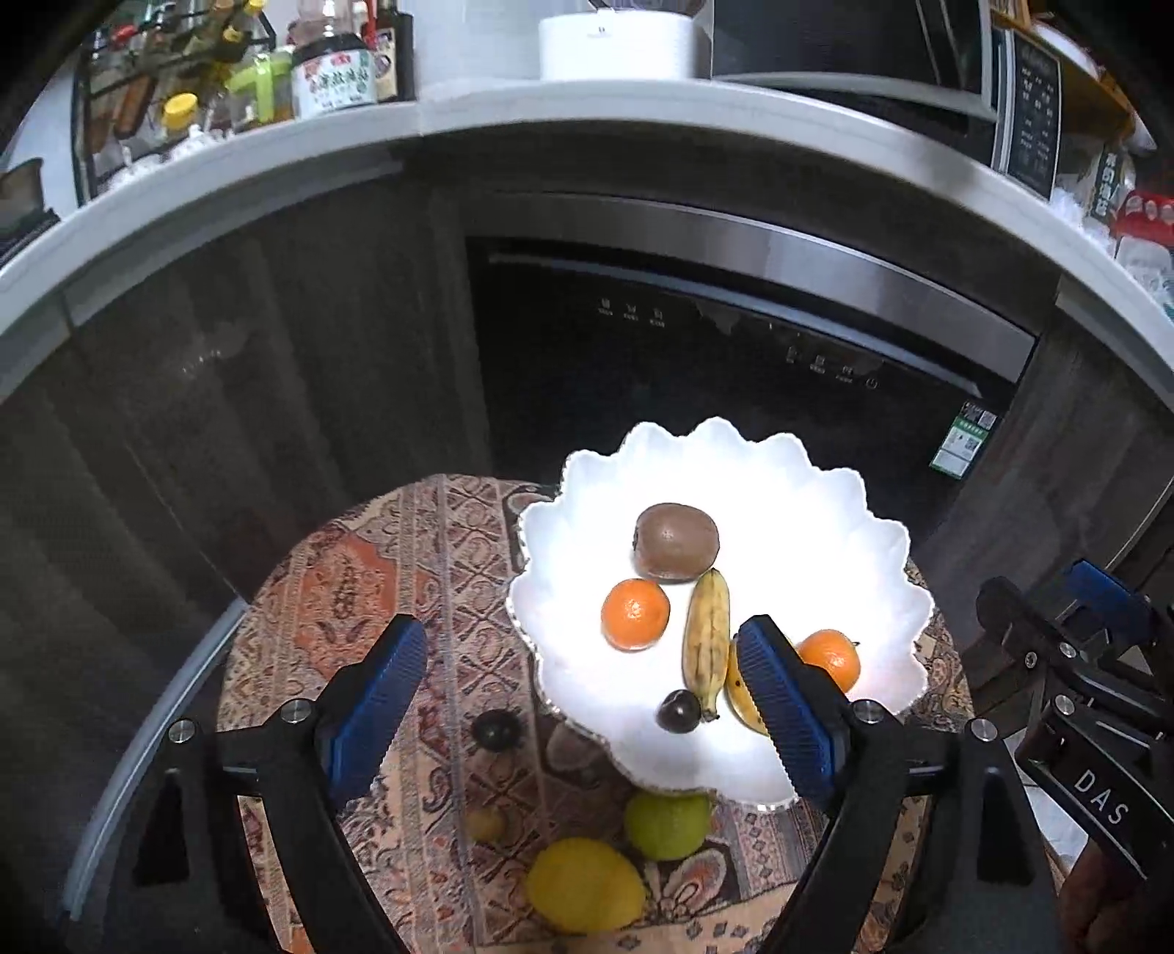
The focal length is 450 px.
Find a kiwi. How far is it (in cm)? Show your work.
Location: (674, 541)
Opposite edges: (633, 542), (719, 545)
Size in pixels = sqrt((719 - 633)^2 + (545 - 542)^2) = 86 px
True size ≈ 6.2 cm
Depth = focal length * true size / size in pixels = 450 * 6.2 / 86 = 32.4 cm
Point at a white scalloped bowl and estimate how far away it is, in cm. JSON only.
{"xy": [844, 505], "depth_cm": 31.5}
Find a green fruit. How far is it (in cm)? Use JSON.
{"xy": [667, 823], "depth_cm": 18.4}
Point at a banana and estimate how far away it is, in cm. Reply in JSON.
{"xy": [706, 641], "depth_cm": 26.4}
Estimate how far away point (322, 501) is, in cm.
44.5
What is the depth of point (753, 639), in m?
0.10
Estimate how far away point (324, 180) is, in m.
0.28
